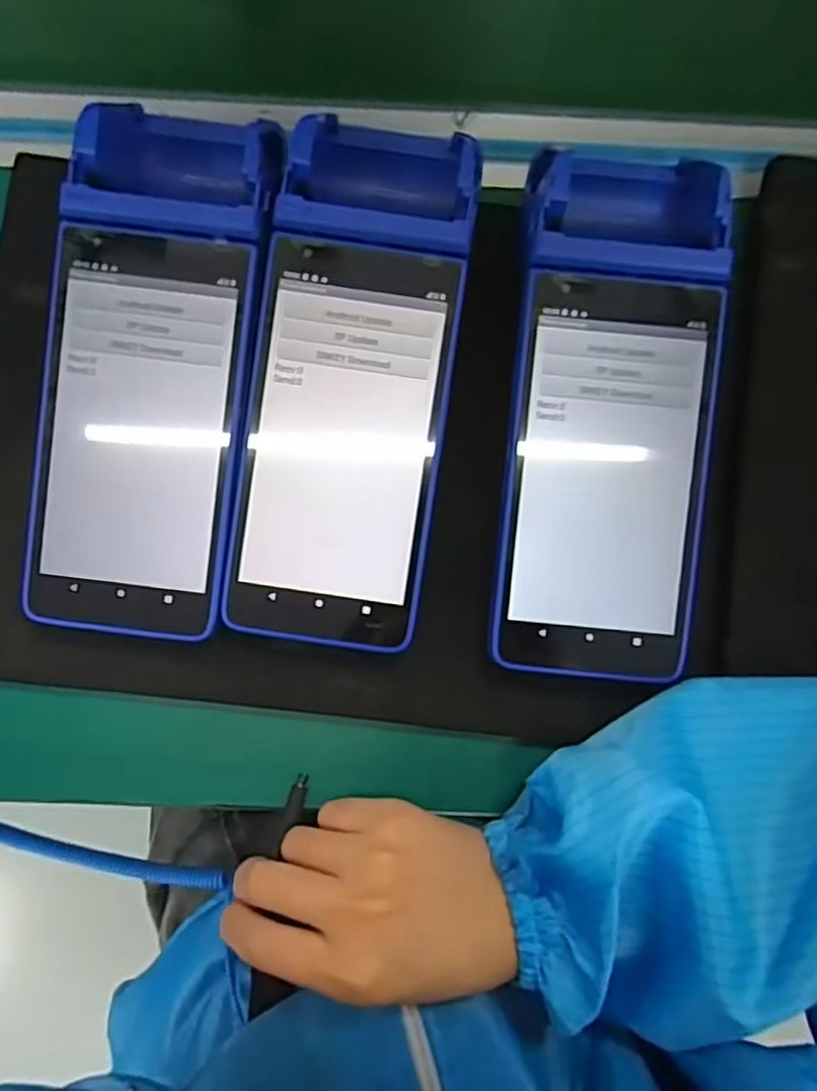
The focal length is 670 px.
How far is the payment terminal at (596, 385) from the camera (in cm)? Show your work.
Edge pixels: (633, 162), (589, 678)
Physical size ≈ 22.2 cm
Size in the image = sqrt((633 - 589)^2 + (678 - 162)^2) = 518 px
Distance = focal length * physical size / size in the image = 670 * 22.2 / 518 = 28.7 cm
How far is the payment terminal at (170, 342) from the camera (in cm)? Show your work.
Edge pixels: (181, 119), (104, 633)
Physical size ≈ 21.9 cm
Size in the image = sqrt((181 - 104)^2 + (633 - 119)^2) = 520 px
Distance = focal length * physical size / size in the image = 670 * 21.9 / 520 = 28.2 cm
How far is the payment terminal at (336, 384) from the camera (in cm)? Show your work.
Edge pixels: (386, 131), (313, 643)
Physical size ≈ 22.0 cm
Size in the image = sqrt((386 - 313)^2 + (643 - 131)^2) = 517 px
Distance = focal length * physical size / size in the image = 670 * 22.0 / 517 = 28.5 cm
